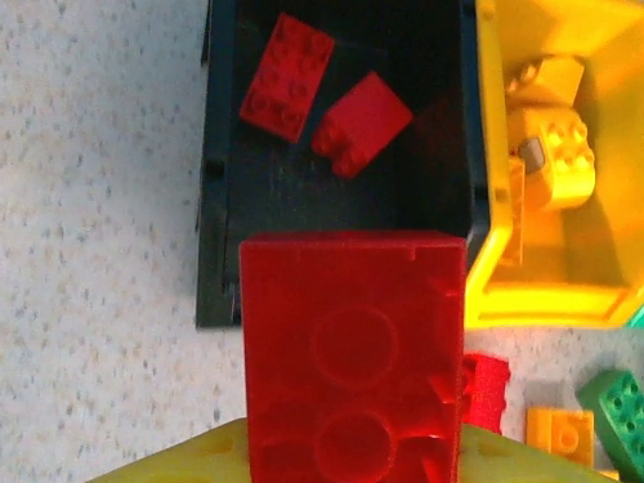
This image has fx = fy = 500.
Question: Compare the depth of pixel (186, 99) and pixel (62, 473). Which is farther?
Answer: Pixel (186, 99)

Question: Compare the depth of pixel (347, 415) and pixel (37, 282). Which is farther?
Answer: Pixel (37, 282)

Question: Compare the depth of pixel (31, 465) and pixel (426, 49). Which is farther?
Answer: Pixel (426, 49)

